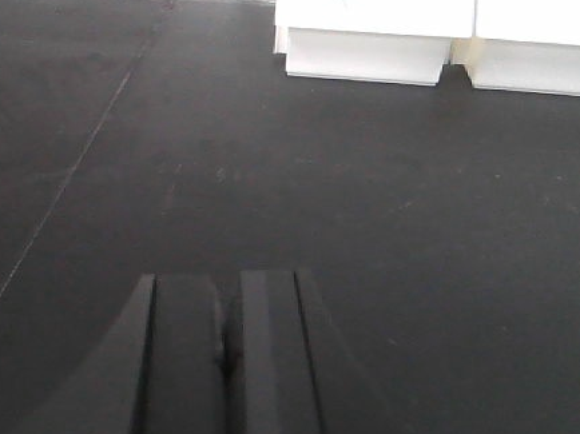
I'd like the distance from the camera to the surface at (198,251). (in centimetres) 36.9 centimetres
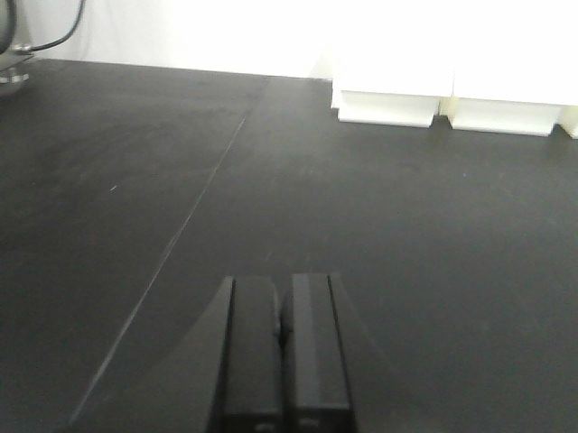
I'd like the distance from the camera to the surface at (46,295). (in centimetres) 32.9 centimetres
